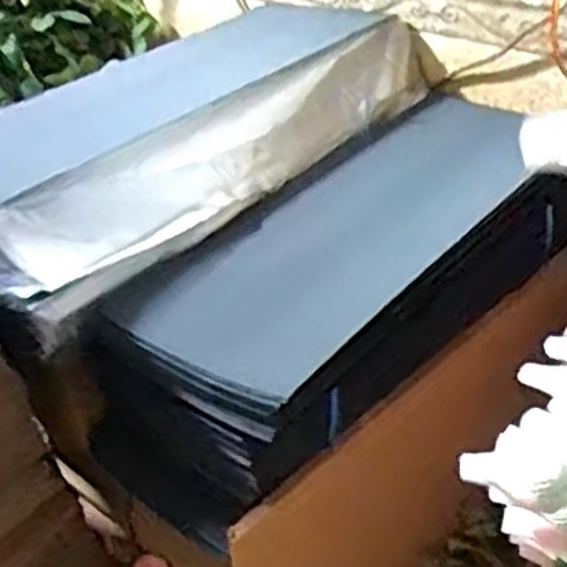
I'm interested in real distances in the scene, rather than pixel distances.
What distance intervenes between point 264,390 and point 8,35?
89.8 centimetres

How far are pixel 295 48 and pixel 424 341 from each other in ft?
1.298

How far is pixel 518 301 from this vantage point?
36.54 inches

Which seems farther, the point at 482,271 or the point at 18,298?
the point at 482,271

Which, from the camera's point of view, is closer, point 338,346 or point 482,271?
point 338,346

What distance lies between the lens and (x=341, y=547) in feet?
2.555

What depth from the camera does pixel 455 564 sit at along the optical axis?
846 mm

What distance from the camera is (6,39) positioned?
131.9 centimetres

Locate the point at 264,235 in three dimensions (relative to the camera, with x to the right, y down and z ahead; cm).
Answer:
(-1.8, -4.5, 81.3)

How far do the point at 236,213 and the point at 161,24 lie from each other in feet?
2.043

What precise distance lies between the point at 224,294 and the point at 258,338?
0.253ft

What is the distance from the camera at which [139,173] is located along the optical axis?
2.597ft

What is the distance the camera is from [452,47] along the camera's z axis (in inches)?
41.38

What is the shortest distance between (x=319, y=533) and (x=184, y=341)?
218mm

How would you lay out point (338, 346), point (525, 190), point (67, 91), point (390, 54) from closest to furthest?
1. point (338, 346)
2. point (525, 190)
3. point (67, 91)
4. point (390, 54)

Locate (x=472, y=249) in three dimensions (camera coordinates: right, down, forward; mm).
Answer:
(175, -32, 792)

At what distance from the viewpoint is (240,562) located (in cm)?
71.2

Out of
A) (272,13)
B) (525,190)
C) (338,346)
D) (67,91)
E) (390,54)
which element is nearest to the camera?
(338,346)

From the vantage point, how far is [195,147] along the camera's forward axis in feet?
2.762

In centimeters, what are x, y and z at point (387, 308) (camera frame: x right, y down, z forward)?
(8.5, 2.0, 69.7)

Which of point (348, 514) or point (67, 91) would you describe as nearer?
point (348, 514)

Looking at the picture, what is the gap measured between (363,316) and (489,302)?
0.952 ft

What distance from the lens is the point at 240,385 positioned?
2.083ft
